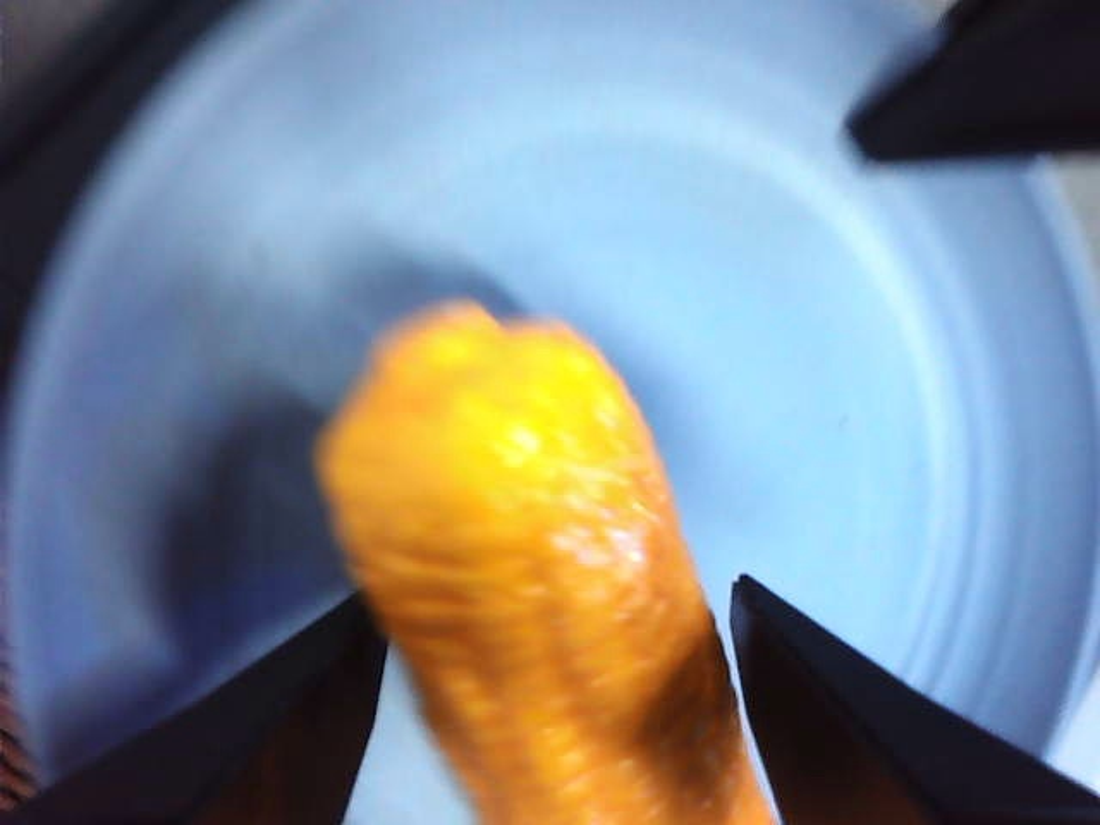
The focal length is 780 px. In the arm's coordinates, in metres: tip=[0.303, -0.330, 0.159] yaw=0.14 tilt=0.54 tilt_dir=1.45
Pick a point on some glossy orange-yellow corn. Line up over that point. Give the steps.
Glossy orange-yellow corn: at (514, 550)
Going straight down, the gripper lands at: (569, 601)
Gap right in the image ≈ -0.010 m
Gap up in the image ≈ 0.008 m
Image right, in the arm's axes = (cos(yaw), sin(yaw)) = (cos(0.14), sin(0.14)) = (0.990, 0.140)
Image up, in the arm's axes = (-sin(yaw), cos(yaw)) = (-0.140, 0.990)
Move = gap right * image right + gap up * image up = -0.010 * (0.990, 0.140) + 0.008 * (-0.140, 0.990) = (-0.011, 0.007) m
Target = tip + move = (0.303, -0.330) + (-0.011, 0.007) = (0.292, -0.323) m
Length of the move = sqrt((-0.011)^2 + 0.007^2) = 0.013 m
Lined up before the move (within 0.02 m)? 0.013 < 0.02, so yes
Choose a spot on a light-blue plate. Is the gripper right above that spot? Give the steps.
Light-blue plate: at (860, 378)
Going straight down, the gripper lands at: (569, 601)
Gap right in the image ≈ 0.084 m
Gap up in the image ≈ 0.050 m
Image right, in the arm's axes = (cos(yaw), sin(yaw)) = (cos(0.14), sin(0.14)) = (0.990, 0.140)
Image up, in the arm's axes = (-sin(yaw), cos(yaw)) = (-0.140, 0.990)
Move = gap right * image right + gap up * image up = 0.084 * (0.990, 0.140) + 0.050 * (-0.140, 0.990) = (0.076, 0.061) m
Target = tip + move = (0.303, -0.330) + (0.076, 0.061) = (0.379, -0.269) m
Length of the move = sqrt(0.076^2 + 0.061^2) = 0.097 m
Lined up (within 0.02 m)? 0.097 >= 0.02, so no
